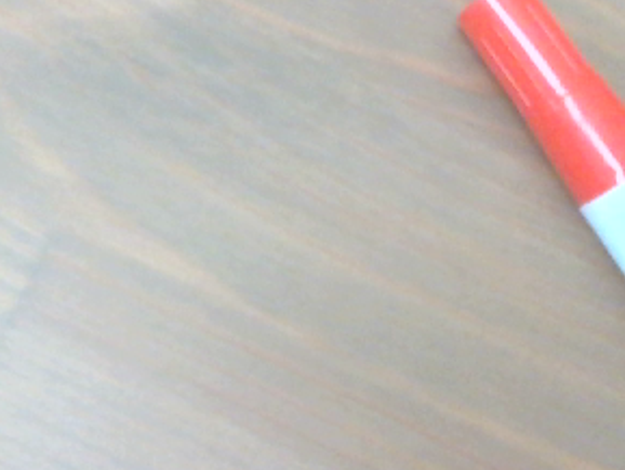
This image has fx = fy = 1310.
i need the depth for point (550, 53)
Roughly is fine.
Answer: roughly 23 centimeters
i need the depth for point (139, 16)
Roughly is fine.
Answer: roughly 23 centimeters
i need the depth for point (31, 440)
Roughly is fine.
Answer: roughly 22 centimeters
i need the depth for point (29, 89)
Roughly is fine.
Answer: roughly 23 centimeters
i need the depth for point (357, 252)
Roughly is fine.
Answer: roughly 23 centimeters
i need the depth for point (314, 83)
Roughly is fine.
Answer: roughly 23 centimeters
